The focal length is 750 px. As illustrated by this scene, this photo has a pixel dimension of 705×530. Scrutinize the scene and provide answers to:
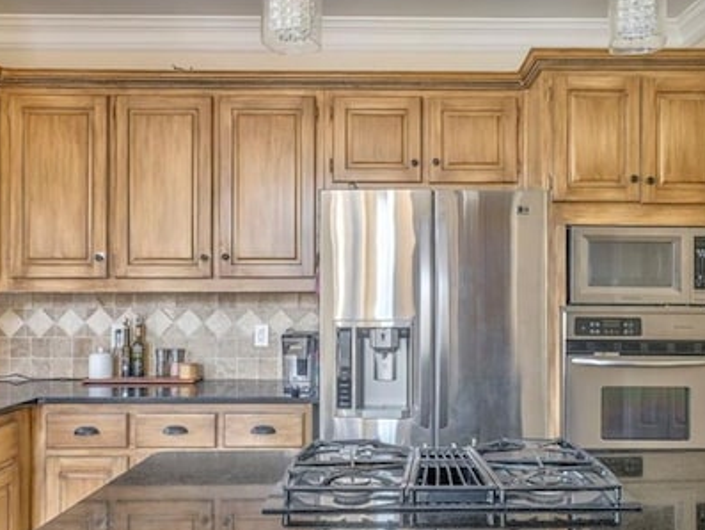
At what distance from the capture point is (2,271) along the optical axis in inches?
143

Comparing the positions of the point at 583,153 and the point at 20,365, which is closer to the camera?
the point at 583,153

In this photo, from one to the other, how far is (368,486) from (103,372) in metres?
2.54

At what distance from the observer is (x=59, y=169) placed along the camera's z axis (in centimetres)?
363

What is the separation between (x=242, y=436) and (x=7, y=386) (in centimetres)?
122

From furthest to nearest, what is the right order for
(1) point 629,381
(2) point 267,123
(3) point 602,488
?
(2) point 267,123 → (1) point 629,381 → (3) point 602,488

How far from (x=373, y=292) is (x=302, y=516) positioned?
1.73m

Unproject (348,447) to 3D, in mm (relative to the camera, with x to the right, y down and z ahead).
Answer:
(-7, 455, 1879)

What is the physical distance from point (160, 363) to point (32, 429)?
70cm

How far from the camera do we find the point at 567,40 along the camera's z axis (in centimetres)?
372

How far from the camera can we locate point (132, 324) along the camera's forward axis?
3.91m

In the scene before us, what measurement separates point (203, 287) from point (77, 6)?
1.48 meters

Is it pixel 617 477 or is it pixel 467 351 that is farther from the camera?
pixel 467 351

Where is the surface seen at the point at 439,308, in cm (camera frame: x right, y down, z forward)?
(36, 18, 306)

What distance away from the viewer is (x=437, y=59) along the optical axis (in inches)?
150

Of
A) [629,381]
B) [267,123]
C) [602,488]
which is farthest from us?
[267,123]

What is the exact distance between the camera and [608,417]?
2.96 meters

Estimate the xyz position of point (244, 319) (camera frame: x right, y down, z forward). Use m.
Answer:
(-0.55, 0.28, 3.91)

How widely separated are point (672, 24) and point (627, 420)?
6.64ft

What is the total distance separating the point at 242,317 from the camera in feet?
12.8

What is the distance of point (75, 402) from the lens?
329cm

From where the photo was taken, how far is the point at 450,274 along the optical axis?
3064mm

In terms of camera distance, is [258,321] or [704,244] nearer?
[704,244]
